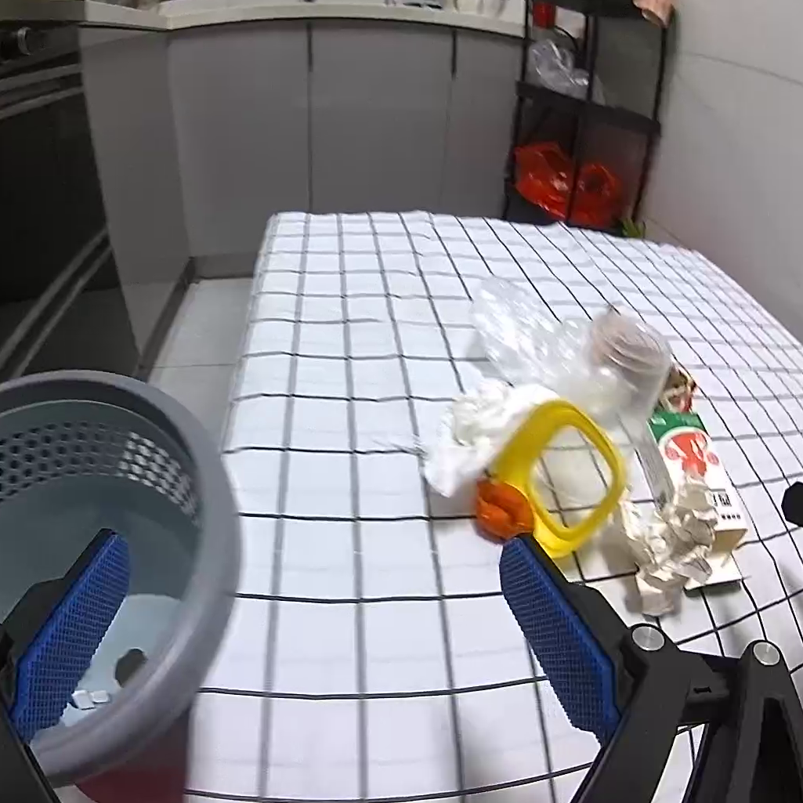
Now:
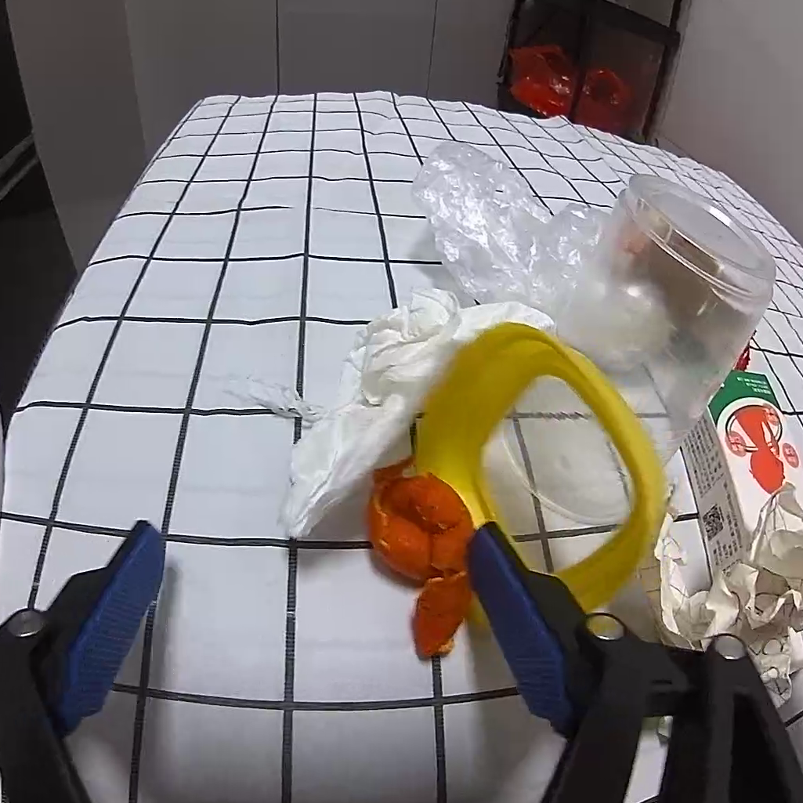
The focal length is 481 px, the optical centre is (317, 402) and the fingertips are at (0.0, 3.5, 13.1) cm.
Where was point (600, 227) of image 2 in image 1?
[585, 333]
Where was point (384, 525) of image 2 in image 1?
[484, 507]
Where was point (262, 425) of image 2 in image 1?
[399, 458]
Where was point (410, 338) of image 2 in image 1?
[481, 407]
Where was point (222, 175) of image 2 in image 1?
[322, 291]
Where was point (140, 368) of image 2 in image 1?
[313, 427]
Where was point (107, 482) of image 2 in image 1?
[313, 492]
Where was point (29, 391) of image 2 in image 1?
[235, 440]
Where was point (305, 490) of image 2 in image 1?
[437, 491]
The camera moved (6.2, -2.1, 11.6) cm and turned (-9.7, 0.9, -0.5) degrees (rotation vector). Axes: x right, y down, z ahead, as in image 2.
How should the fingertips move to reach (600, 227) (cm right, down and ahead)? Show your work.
In image 1: (585, 333)
Lens distortion: too large to triangulate
Depth by eye: about 17.4 cm
Right of the camera: about 12.4 cm
Down from the camera: about -7.7 cm
From the fingertips = (right, down, depth) - fingertips = (12.4, -7.7, 17.4) - (0.0, 3.5, 13.1) = (12.4, -11.2, 4.3) cm
If I closed now, would that point be between the fingertips? no
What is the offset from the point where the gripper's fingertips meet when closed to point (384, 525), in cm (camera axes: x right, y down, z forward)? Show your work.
In image 1: (484, 507)
Lens distortion: too large to triangulate
Depth by eye: about 12.6 cm
Right of the camera = (x - centre x) * depth / focal length = (384 - 317) * 12.6 / 481 = 1.8 cm
Down from the camera = (y - centre y) * depth / focal length = (525 - 402) * 12.6 / 481 = 3.2 cm
From the fingertips = (right, down, depth) - fingertips = (1.8, 3.2, 12.6) - (0.0, 3.5, 13.1) = (1.8, -0.3, -0.5) cm
If I closed now, would that point be between the fingertips? yes
